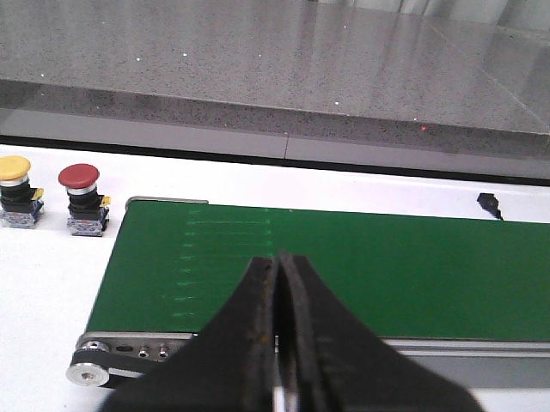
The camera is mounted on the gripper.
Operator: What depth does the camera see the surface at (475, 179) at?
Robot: The camera is separated from the surface at (475, 179) by 66.5 cm.
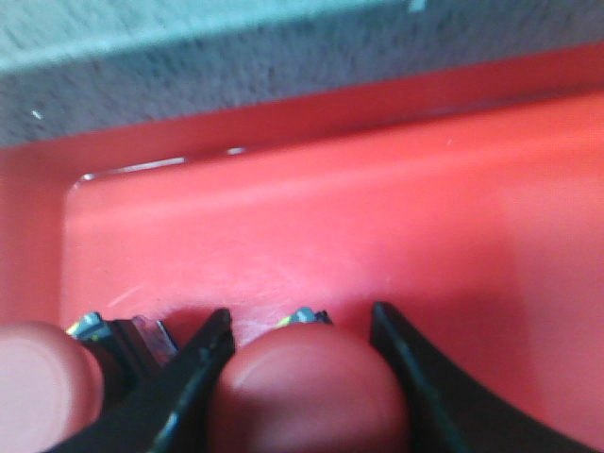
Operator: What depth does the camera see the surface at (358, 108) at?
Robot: The camera is separated from the surface at (358, 108) by 17.5 cm.
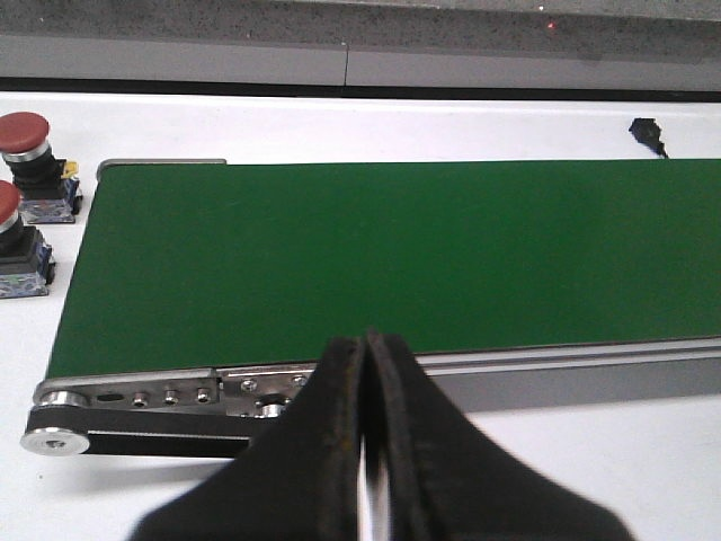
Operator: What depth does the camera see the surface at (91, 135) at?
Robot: The camera is separated from the surface at (91, 135) by 47.4 cm.
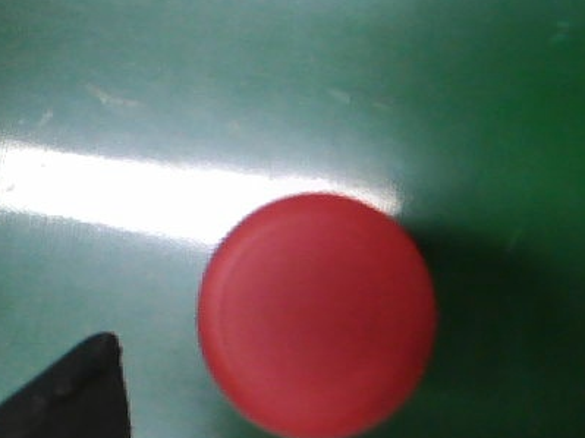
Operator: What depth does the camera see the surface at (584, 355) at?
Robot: The camera is separated from the surface at (584, 355) by 17.9 cm.
